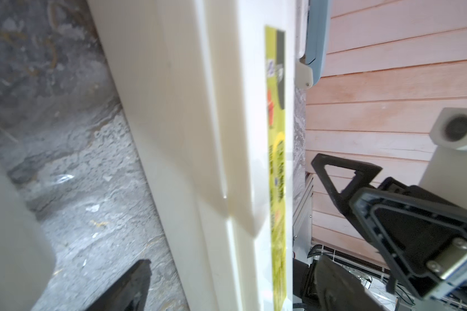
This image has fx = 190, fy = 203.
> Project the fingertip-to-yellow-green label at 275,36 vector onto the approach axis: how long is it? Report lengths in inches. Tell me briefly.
Approximately 1.4 inches.
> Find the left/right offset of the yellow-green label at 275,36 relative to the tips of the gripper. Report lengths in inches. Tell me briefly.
Should be 0.7 inches to the right.
